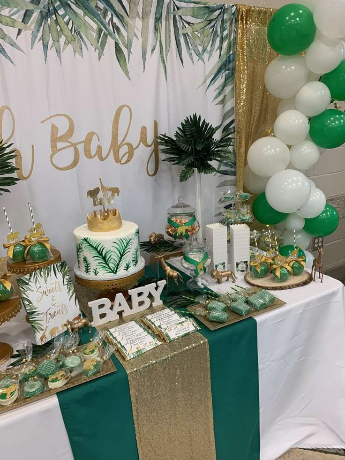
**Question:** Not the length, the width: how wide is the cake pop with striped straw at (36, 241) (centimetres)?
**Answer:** 8.4

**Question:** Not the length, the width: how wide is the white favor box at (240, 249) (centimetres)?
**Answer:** 7.9

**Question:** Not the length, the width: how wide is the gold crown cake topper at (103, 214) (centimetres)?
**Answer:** 11.0

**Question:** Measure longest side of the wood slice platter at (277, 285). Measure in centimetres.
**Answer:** 26.0

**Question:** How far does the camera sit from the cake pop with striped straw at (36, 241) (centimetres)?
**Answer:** 174.9

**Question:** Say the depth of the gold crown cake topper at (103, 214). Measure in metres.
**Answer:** 1.796

